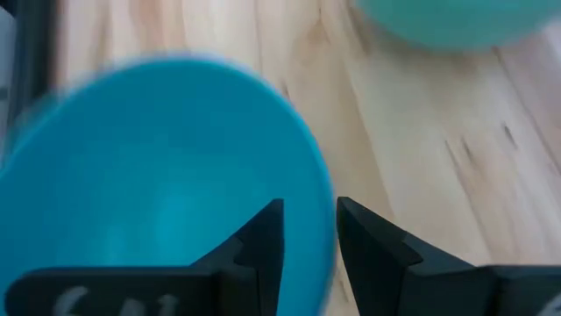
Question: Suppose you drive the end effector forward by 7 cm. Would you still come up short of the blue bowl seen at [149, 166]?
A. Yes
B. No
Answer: B

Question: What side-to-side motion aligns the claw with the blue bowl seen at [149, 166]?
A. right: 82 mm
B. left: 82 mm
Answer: B

